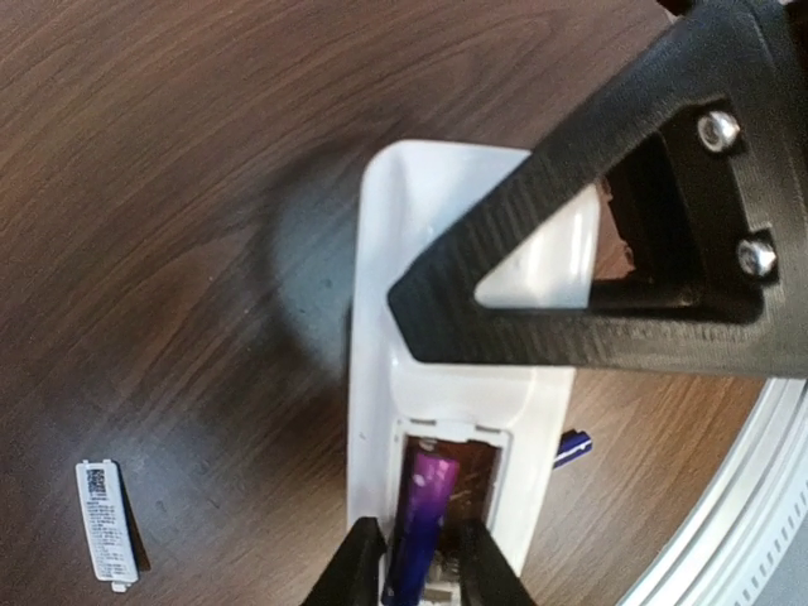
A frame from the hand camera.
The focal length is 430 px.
Is the gripper's alignment error with respect to the bluish-purple battery near <426, 511> more than 20 mm? No
The direction from the white remote control near <380, 380> to the bluish-purple battery near <426, 511> in the image: down or up? down
Would the fingertips move past the white remote control near <380, 380> with the gripper advancing 20 mm? Yes
